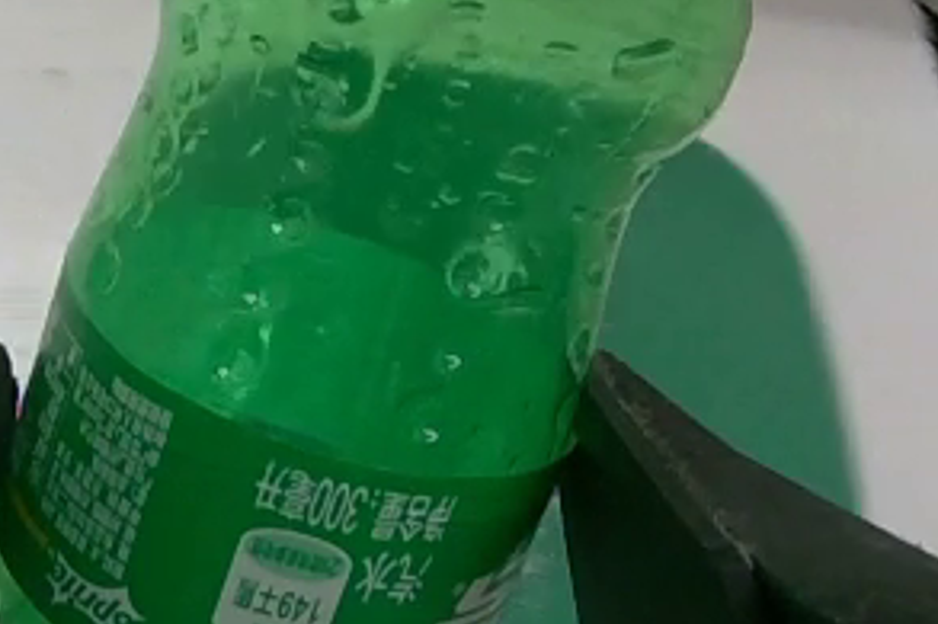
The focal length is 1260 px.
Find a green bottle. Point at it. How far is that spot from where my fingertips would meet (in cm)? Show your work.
Where the fingertips would meet: pixel (279, 374), depth ≈ 14.9 cm
Green bottle: pixel (382, 222), depth ≈ 11.4 cm
Forward = object depth - fingertip depth = 11.4 - 14.9 = -3.5 cm
Right of the fingertips ≈ 1.1 cm
Down from the fingertips ≈ -1.8 cm
Distance = √(forward² + right² + down²) = √((-3.5)² + 1.1² + (-1.8)²) = 4.1 cm
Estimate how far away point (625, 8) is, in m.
0.114
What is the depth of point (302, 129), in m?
0.115
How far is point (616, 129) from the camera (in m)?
0.118
